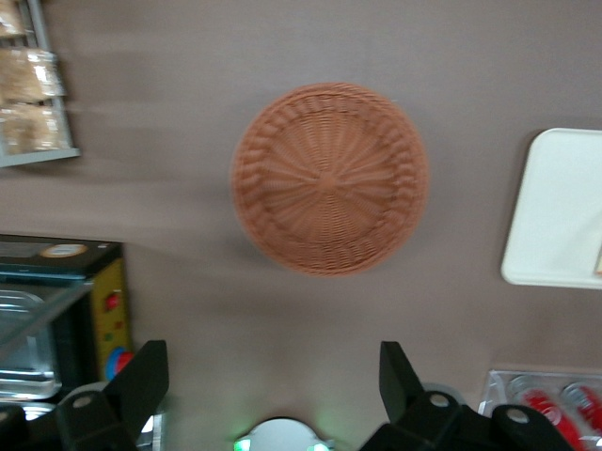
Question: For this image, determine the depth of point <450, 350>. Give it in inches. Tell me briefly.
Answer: Roughly 27.4 inches.

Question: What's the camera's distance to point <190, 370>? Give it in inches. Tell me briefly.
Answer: Depth: 28.4 inches.

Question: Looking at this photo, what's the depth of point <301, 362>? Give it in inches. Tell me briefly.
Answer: That's 28.0 inches.

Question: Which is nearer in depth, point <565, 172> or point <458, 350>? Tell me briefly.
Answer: Point <565, 172> is closer.

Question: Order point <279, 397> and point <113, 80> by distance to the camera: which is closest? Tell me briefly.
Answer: Closer: point <113, 80>

